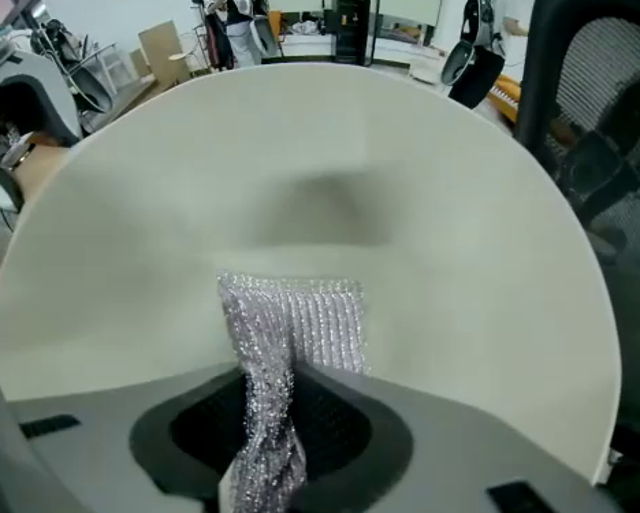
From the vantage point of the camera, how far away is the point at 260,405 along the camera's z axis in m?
0.082

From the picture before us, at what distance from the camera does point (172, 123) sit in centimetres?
10.6

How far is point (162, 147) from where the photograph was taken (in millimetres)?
109

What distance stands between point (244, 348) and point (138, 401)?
54 millimetres

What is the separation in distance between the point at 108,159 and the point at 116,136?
17 millimetres

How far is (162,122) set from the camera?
0.334ft

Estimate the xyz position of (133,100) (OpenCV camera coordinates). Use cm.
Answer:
(-218.9, -199.9, 153.8)

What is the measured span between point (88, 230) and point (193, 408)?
0.458ft

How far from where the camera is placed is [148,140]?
0.334 feet

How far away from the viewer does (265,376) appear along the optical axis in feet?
0.286

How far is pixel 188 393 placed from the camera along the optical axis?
56mm

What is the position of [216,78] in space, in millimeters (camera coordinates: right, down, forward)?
(-64, -122, 103)

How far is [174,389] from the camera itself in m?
0.056

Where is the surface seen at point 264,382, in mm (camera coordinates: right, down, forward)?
(-24, 60, 86)

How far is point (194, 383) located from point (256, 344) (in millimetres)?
35

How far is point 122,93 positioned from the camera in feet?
5.329
